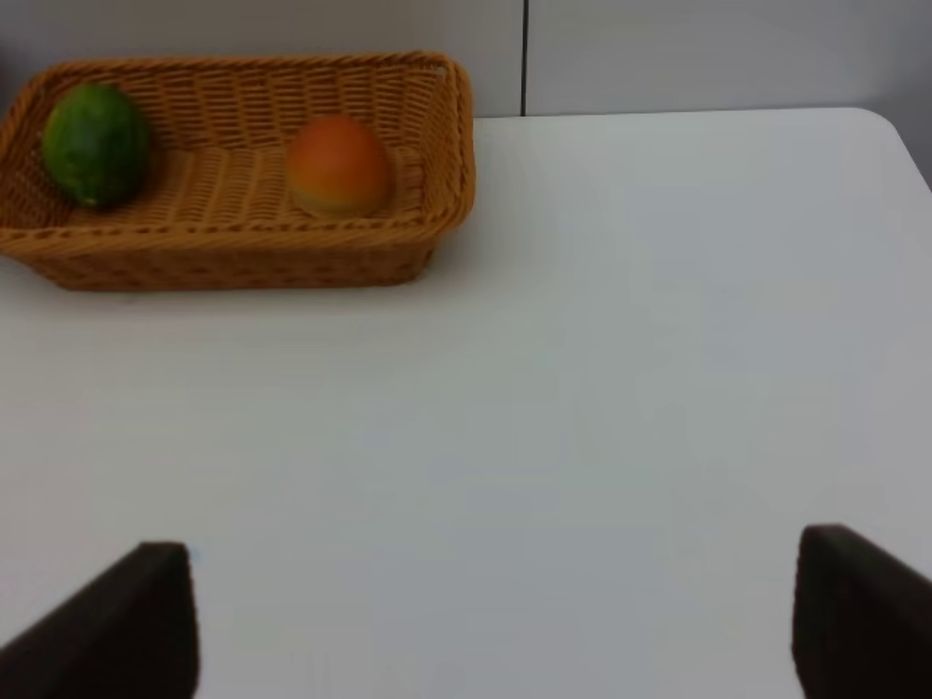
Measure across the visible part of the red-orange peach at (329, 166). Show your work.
Real size ~ 6.5 cm
Endpoints: (286, 166), (389, 166)
Size in pixels = 389 - 286 = 103 px
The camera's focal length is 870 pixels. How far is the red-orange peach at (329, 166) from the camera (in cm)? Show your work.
Distance = focal length * real size / size in pixels = 870 * 6.5 / 103 = 54.9 cm
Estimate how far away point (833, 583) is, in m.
0.117
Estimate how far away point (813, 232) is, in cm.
56.7
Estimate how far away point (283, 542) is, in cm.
41.9
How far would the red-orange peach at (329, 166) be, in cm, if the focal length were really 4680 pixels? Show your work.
Distance = focal length * real size / size in pixels = 4680 * 6.5 / 103 = 295.3 cm
